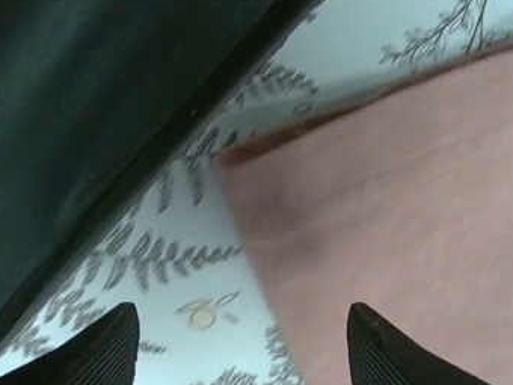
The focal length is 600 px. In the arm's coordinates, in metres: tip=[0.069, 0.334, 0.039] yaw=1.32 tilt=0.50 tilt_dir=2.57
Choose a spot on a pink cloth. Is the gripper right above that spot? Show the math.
Pink cloth: at (495, 204)
Where the gripper would land: (227, 271)
Offset right in the picture ≈ 0.078 m
Offset up in the picture ≈ 0.016 m
Picture right, in the arm's axes = (cos(yaw), sin(yaw)) = (cos(1.32), sin(1.32)) = (0.248, 0.969)
Picture up, in the arm's axes = (-sin(yaw), cos(yaw)) = (-0.969, 0.248)
Move = offset right * picture right + offset up * picture up = 0.078 * (0.248, 0.969) + 0.016 * (-0.969, 0.248) = (0.004, 0.080) m
Target = tip + move = (0.069, 0.334) + (0.004, 0.080) = (0.073, 0.414) m
Length of the move = sqrt(0.004^2 + 0.080^2) = 0.080 m
Lined up (within 0.02 m)? 0.080 >= 0.02, so no
